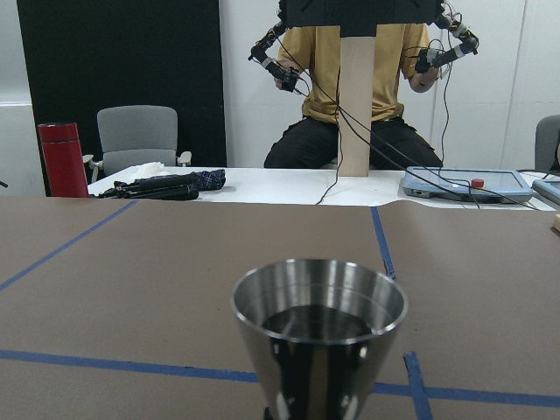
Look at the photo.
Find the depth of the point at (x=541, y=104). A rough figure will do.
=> Looks like 8 ft.
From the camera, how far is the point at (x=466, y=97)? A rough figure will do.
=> Estimated at 8 ft.
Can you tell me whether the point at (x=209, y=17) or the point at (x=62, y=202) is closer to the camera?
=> Looks like the point at (x=62, y=202).
